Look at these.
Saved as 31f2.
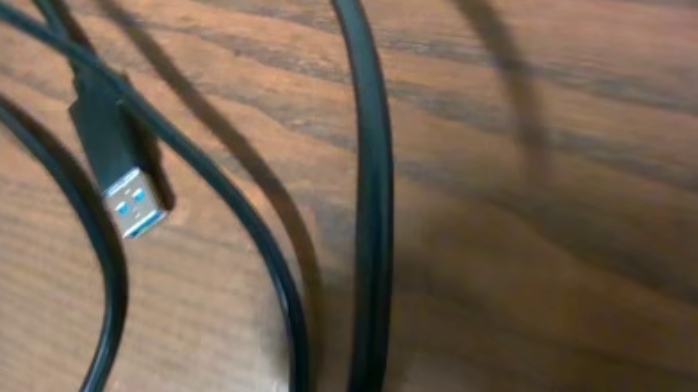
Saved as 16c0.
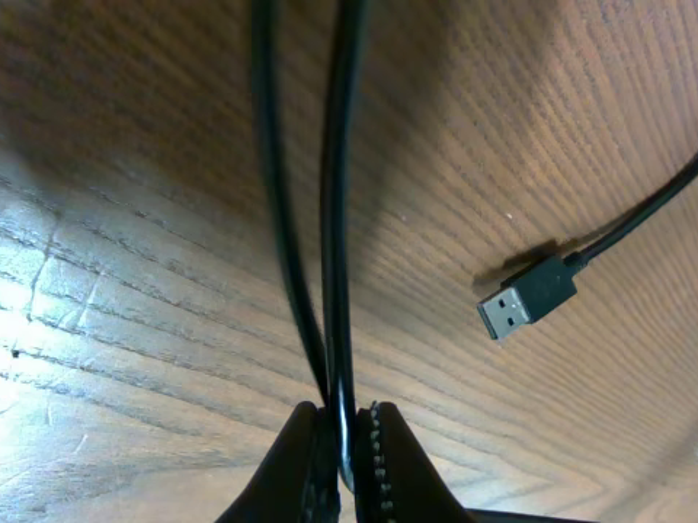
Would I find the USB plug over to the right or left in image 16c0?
Right.
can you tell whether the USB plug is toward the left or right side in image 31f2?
Left.
